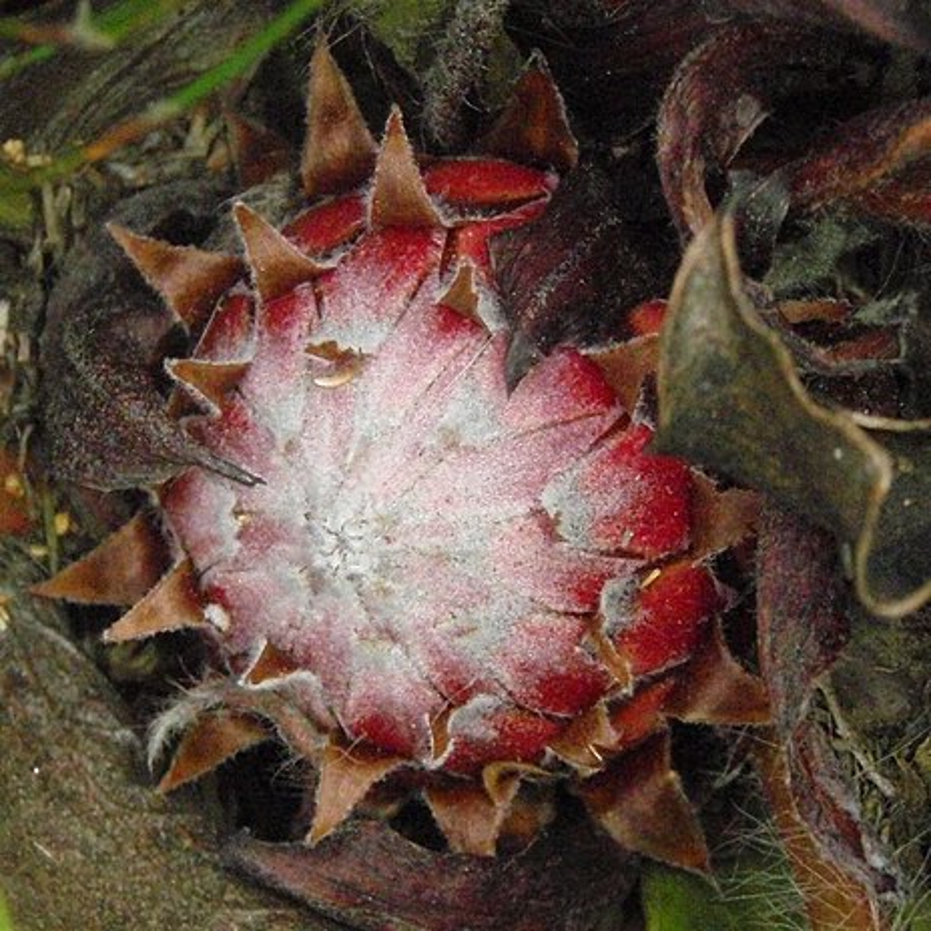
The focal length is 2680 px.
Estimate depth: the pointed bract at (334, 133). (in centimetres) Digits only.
25.3

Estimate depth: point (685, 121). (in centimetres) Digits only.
23.9

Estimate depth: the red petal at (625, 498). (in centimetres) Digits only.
23.3

